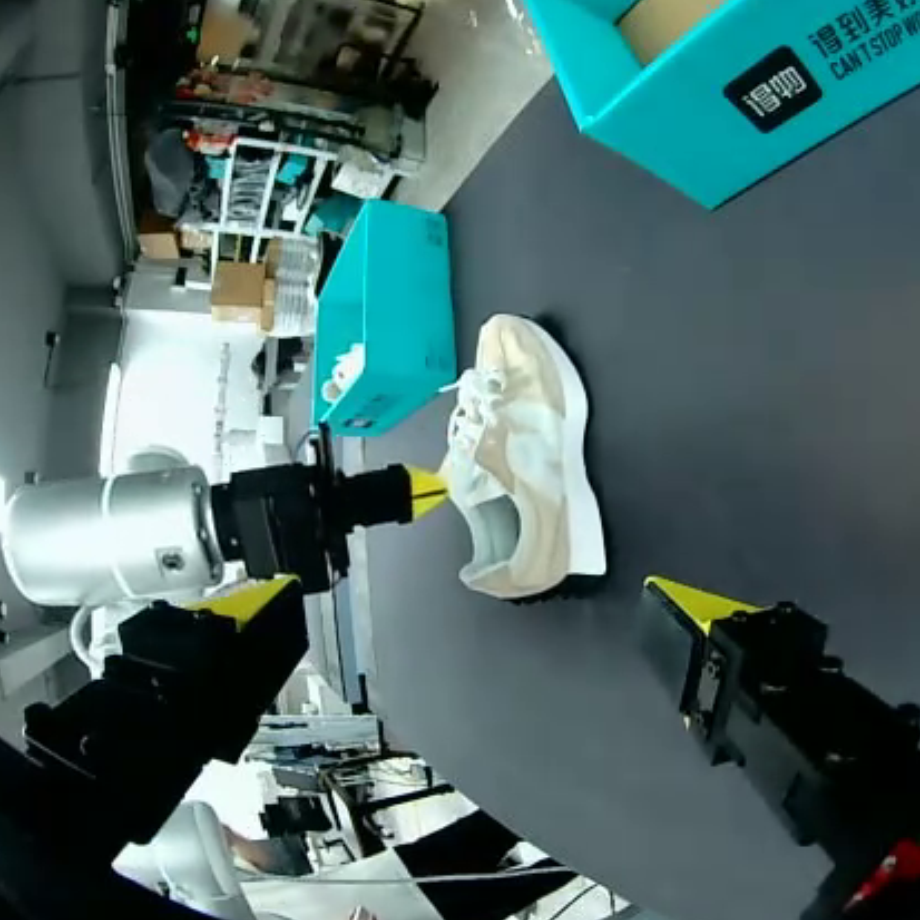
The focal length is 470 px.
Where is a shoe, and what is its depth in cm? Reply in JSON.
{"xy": [515, 468], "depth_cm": 38.6}
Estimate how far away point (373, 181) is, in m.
3.352
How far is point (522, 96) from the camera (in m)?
2.051
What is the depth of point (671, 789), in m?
0.280
